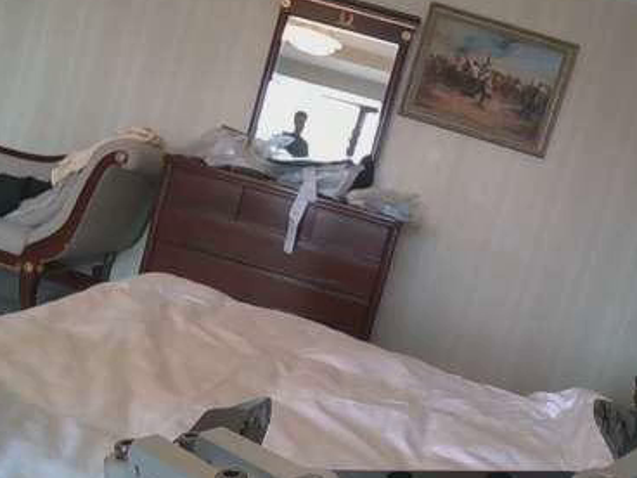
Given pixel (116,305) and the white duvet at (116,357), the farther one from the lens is pixel (116,305).
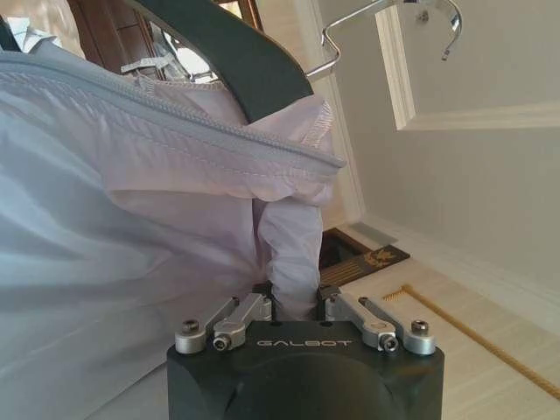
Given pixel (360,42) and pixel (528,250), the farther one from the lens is pixel (360,42).
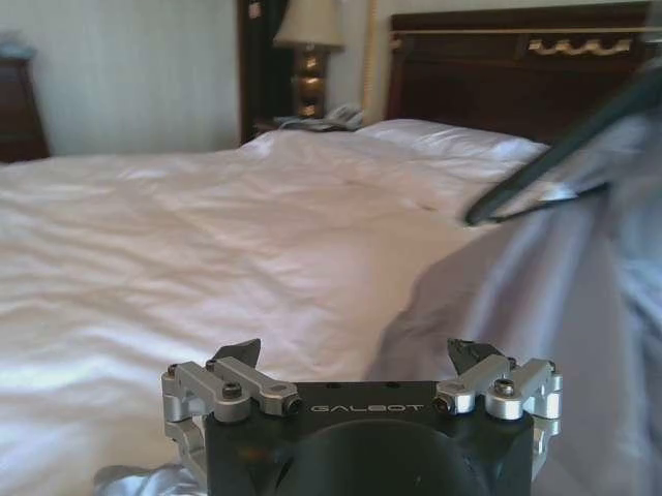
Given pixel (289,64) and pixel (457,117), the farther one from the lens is pixel (289,64).
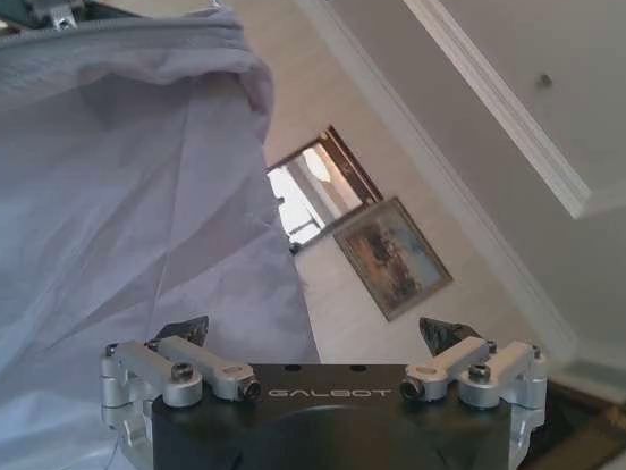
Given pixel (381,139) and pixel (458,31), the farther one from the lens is pixel (381,139).
